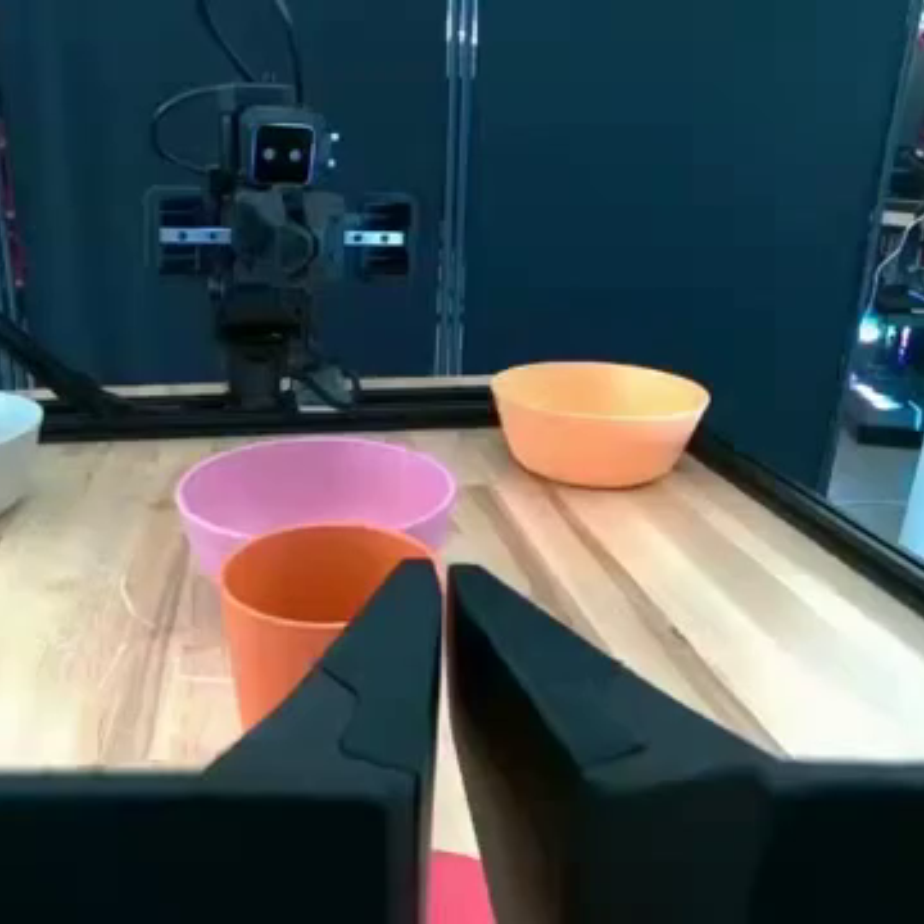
1. Ignoring left-right and up-down, how far ahead of the fingers along the gripper's axis is the pink bowl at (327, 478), in cm? No need to be exact. Leave out the unit.
39
2. Relative to the gripper, is the pink bowl on the left? True or false?
true
